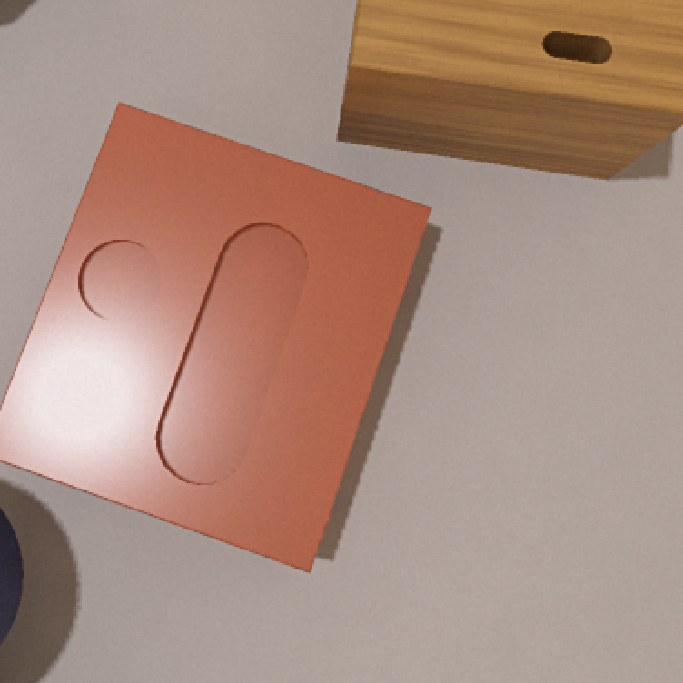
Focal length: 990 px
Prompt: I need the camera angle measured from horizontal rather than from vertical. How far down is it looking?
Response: About 85°.

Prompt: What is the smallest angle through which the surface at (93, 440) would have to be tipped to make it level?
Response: About 0°.

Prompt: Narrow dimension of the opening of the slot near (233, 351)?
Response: About 2 centimetres.

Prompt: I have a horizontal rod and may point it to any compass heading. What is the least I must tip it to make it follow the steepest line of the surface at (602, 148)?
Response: About 90°.

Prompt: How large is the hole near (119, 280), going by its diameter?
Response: About 2 centimetres.

